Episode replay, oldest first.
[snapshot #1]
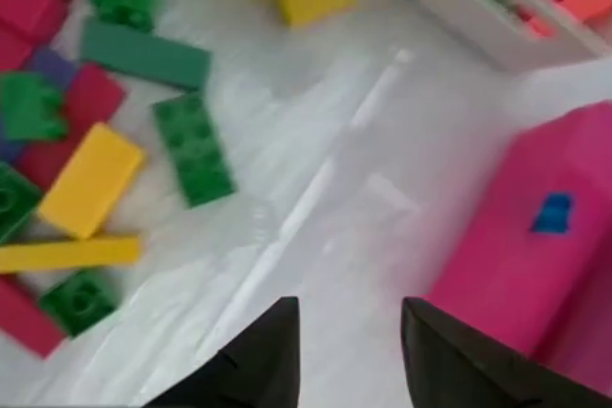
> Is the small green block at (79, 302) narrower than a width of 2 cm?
nope
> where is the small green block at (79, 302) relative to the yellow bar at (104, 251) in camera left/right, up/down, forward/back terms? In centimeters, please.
1.7 cm left, 3.0 cm down, 0.6 cm forward
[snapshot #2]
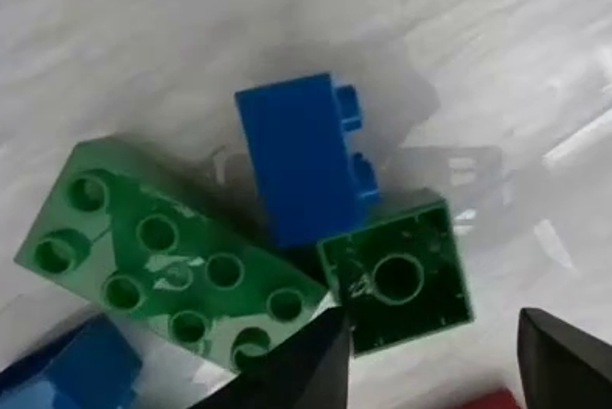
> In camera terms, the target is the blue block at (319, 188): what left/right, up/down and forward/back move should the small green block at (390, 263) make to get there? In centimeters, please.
1.6 cm left, 1.6 cm up, 1.2 cm back
